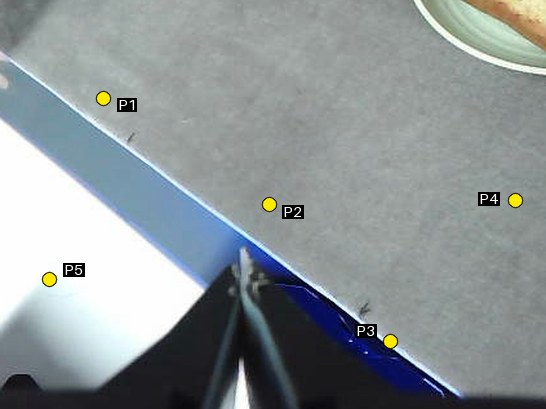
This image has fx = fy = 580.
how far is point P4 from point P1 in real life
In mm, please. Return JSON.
{"result_mm": 307}
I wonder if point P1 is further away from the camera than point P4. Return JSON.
{"result": true}
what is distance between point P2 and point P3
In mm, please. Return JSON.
{"result_mm": 113}
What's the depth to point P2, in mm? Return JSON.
{"result_mm": 385}
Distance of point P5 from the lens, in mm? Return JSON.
{"result_mm": 434}
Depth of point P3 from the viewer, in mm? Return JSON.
{"result_mm": 339}
